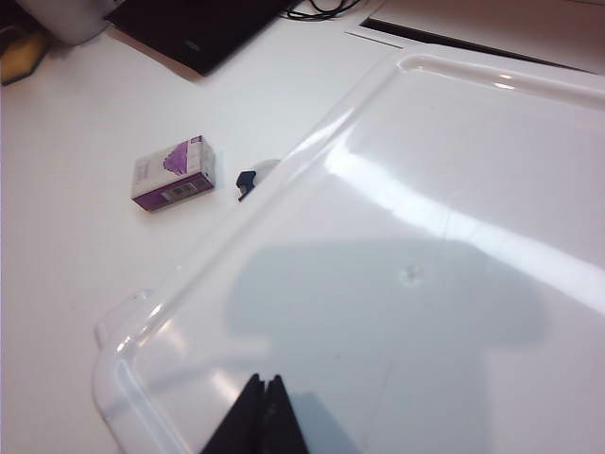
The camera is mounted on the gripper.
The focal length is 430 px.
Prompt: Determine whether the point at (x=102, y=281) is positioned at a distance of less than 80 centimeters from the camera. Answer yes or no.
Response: Yes.

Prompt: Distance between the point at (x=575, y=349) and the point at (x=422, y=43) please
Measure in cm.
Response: 31.6

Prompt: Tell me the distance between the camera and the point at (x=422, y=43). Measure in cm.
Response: 42.5

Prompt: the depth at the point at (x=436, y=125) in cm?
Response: 35.5

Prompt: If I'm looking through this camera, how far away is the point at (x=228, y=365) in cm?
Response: 28.5

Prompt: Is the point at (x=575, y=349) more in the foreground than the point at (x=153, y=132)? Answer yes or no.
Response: Yes.

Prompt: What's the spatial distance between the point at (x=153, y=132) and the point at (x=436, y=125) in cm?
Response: 32.2

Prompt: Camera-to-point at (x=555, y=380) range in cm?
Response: 22.0

